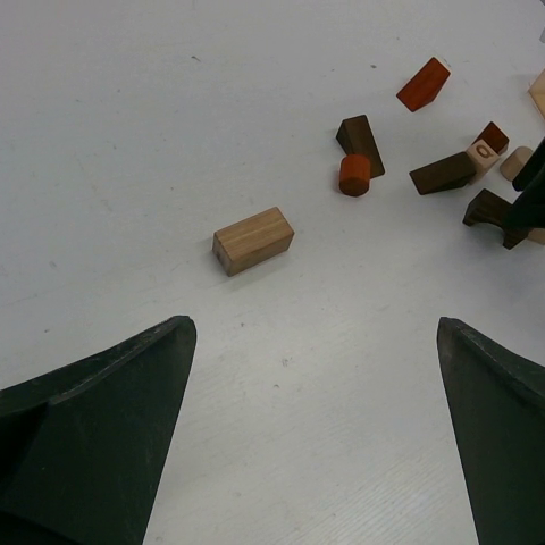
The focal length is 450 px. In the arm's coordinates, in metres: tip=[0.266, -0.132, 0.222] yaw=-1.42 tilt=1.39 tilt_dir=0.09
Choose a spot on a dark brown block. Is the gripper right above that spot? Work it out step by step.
Dark brown block: pixel (354, 136)
Where the gripper would land: (242, 428)
Gap right in the picture ≈ 0.082 m
Gap up in the picture ≈ 0.281 m
Picture right, in the arm's axes = (cos(yaw), sin(yaw)) = (cos(-1.42), sin(-1.42)) = (0.150, -0.989)
Picture up, in the arm's axes = (-sin(yaw), cos(yaw)) = (0.989, 0.150)
Move = gap right × picture right + gap up × picture up = 0.082 × (0.150, -0.989) + 0.281 × (0.989, 0.150) = (0.290, -0.039) m
Goal = tip + move = (0.266, -0.132) + (0.290, -0.039) = (0.556, -0.171) m
Distance to move = √(0.290² + (-0.039)²) = 0.293 m
Lined up (within 0.02 m)? 0.293 ≥ 0.02, so no
